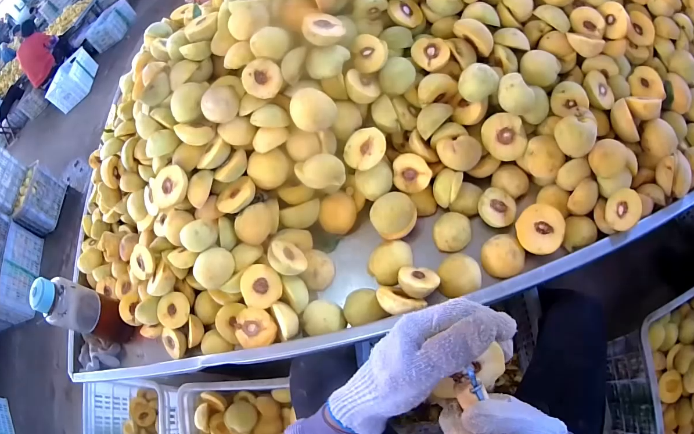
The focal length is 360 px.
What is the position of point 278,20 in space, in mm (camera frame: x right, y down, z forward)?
(-116, -344, 549)

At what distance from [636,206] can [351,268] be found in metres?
0.479

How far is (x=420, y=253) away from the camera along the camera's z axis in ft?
1.860

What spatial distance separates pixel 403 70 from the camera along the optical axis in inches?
20.83

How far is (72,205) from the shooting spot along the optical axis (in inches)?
65.01

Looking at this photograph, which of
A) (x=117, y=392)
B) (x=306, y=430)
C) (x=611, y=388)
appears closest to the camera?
(x=306, y=430)

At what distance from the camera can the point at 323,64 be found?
1.722ft

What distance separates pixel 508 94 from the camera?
1.515 feet

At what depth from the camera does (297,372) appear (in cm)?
48.1

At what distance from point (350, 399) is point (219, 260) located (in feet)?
1.153

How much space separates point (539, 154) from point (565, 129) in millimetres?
63

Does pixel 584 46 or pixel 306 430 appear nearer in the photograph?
pixel 306 430

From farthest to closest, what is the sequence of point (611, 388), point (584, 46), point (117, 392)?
point (117, 392)
point (611, 388)
point (584, 46)

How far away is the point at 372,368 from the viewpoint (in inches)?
10.26

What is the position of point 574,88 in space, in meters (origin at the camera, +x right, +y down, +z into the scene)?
(0.359, -0.196, 0.450)

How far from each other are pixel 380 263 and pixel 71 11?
4.645 metres

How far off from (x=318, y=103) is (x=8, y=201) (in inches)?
83.33

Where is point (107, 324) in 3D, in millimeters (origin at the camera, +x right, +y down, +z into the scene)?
(-514, 237, 622)

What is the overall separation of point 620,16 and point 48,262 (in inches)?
99.85

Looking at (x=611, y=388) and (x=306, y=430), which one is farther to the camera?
(x=611, y=388)

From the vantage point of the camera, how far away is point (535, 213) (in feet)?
1.598

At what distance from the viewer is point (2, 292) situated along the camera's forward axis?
1138 mm
